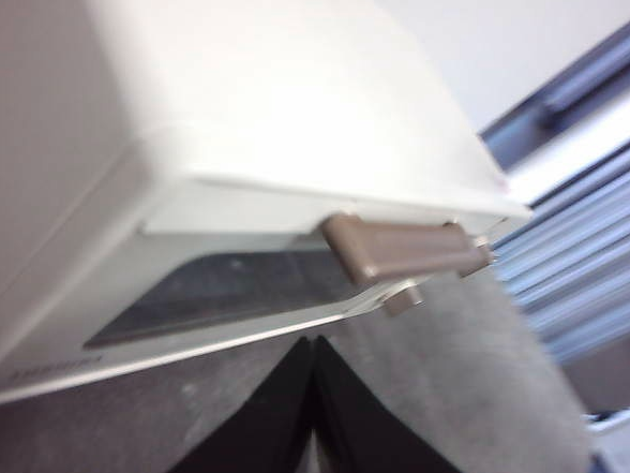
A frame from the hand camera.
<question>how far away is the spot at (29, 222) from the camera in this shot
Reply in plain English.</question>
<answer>The spot at (29, 222) lies at roughly 13.6 cm from the camera.</answer>
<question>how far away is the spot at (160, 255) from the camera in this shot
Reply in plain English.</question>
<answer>The spot at (160, 255) lies at roughly 14.8 cm from the camera.</answer>
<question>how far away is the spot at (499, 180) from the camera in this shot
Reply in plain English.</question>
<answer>The spot at (499, 180) lies at roughly 37.3 cm from the camera.</answer>
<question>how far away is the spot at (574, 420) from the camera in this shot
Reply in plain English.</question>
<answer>The spot at (574, 420) lies at roughly 83.5 cm from the camera.</answer>
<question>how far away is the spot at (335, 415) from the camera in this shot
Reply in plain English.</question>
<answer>The spot at (335, 415) lies at roughly 8.2 cm from the camera.</answer>
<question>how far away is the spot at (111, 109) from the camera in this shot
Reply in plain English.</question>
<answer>The spot at (111, 109) lies at roughly 11.3 cm from the camera.</answer>
